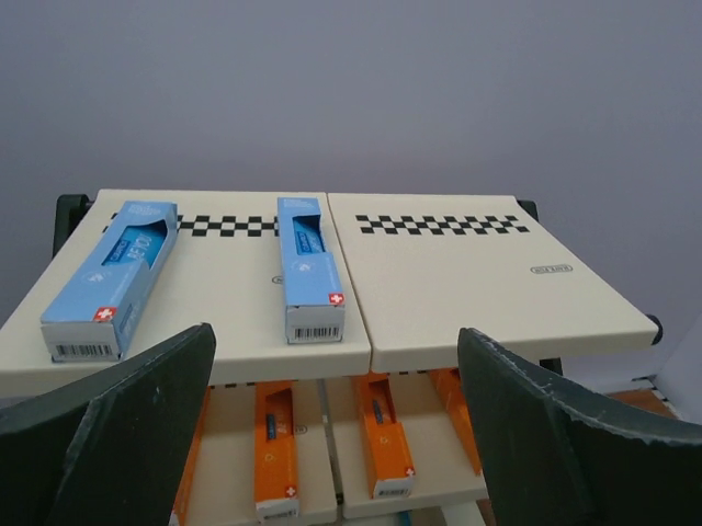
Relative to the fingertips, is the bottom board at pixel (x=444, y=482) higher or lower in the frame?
lower
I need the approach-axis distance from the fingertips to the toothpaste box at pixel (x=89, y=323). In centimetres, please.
5
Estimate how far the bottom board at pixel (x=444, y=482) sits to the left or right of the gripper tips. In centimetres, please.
9 to the right
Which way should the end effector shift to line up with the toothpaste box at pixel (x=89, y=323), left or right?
left
